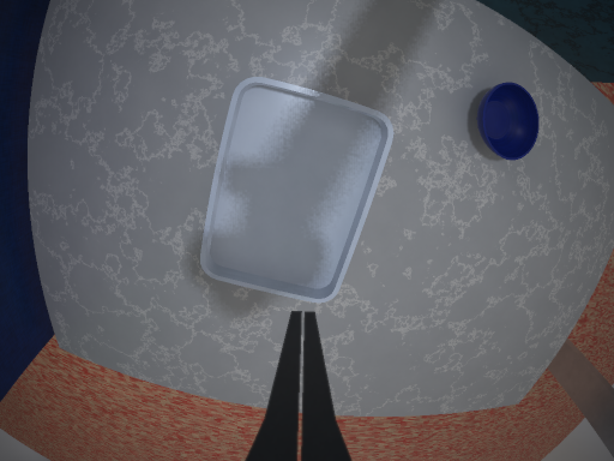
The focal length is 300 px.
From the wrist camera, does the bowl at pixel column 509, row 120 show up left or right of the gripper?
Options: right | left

right

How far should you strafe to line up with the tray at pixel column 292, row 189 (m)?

0.020 m left

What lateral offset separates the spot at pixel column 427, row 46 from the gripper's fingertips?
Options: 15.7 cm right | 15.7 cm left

15.7 cm right

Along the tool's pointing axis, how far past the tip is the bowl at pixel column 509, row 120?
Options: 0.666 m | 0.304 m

0.304 m

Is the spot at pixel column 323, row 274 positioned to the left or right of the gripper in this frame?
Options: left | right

right

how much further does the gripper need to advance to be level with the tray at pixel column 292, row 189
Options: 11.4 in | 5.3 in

11.4 in

